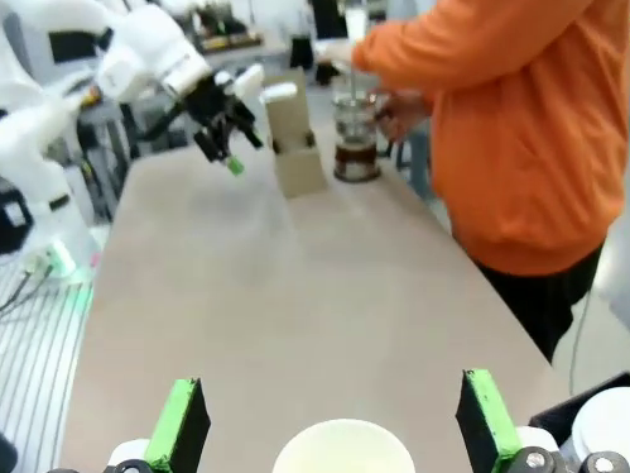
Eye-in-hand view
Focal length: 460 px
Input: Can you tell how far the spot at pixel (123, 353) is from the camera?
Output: 58.3 centimeters
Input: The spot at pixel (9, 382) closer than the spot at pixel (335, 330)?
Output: no
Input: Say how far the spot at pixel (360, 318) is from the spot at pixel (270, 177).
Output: 46.4 centimeters
